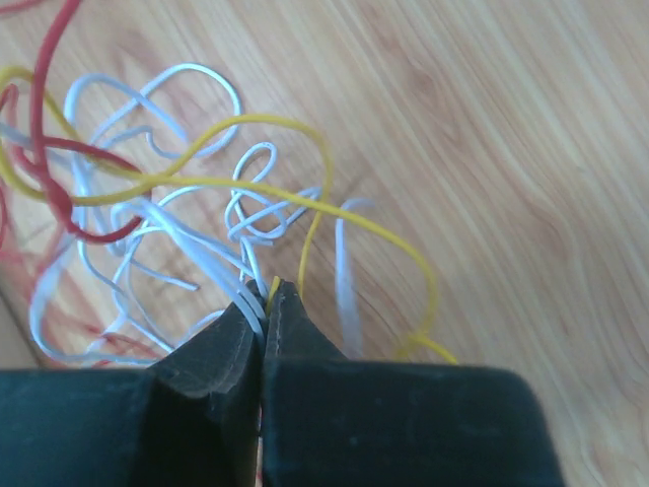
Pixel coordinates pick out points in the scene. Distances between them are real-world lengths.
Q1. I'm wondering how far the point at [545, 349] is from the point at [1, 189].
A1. ~21.6 centimeters

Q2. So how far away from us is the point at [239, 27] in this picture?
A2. ~15.0 centimeters

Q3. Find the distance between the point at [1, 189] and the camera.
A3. ~16.7 centimeters

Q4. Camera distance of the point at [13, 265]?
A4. ~17.1 centimeters

